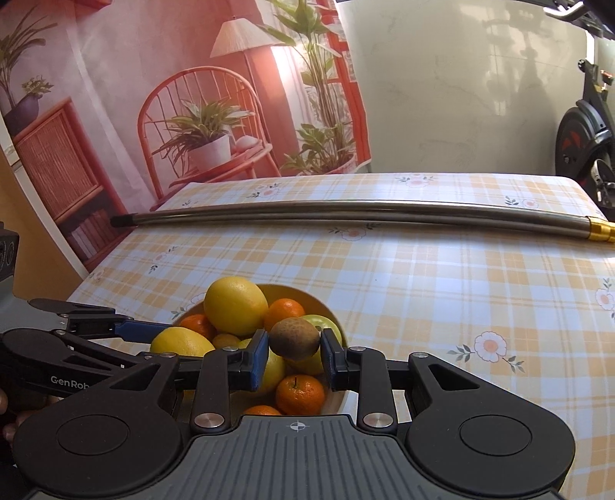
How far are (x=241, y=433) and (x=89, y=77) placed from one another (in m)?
0.883

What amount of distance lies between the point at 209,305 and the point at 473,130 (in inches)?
54.86

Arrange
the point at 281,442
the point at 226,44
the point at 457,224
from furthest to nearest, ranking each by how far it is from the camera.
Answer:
1. the point at 226,44
2. the point at 457,224
3. the point at 281,442

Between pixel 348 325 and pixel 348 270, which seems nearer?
pixel 348 325

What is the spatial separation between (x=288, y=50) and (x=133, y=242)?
2.686 ft

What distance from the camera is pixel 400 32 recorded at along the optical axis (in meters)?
0.873

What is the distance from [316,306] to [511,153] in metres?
1.416

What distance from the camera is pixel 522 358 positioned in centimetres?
17.2

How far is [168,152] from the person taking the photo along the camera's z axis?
2.417ft

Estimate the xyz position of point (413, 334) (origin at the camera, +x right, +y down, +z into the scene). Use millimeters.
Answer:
(102, 56, 228)

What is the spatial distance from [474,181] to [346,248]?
25.9cm

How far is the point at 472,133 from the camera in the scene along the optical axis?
1.056m

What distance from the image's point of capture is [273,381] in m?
0.200

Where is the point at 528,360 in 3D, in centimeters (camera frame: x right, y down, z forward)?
(19.1, 7.5, 16.8)

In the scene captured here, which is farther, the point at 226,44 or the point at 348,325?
the point at 226,44

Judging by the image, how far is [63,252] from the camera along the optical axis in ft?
2.981

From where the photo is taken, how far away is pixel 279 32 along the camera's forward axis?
2.425 feet

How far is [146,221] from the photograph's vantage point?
57.0 cm

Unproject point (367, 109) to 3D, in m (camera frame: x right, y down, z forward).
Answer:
(0.328, -0.721, 1.128)

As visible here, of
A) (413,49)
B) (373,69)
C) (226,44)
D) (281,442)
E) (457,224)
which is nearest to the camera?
(281,442)

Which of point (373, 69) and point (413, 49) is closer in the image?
point (413, 49)

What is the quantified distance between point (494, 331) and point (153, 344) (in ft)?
0.922

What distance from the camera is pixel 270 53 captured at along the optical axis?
0.763 m
